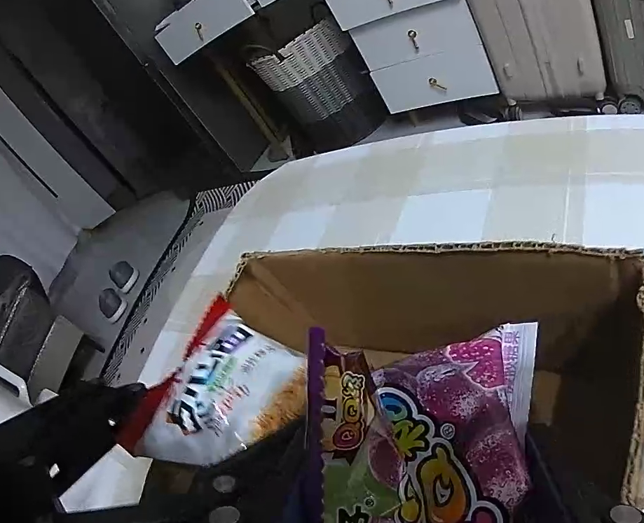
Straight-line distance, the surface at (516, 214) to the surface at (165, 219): 2.157 m.
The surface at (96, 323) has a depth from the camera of 1.995 m.
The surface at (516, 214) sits 0.316 m from the camera.
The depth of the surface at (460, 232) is 0.340 m.
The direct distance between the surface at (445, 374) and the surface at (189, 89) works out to 1.834 m.
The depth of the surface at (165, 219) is 2.213 m.
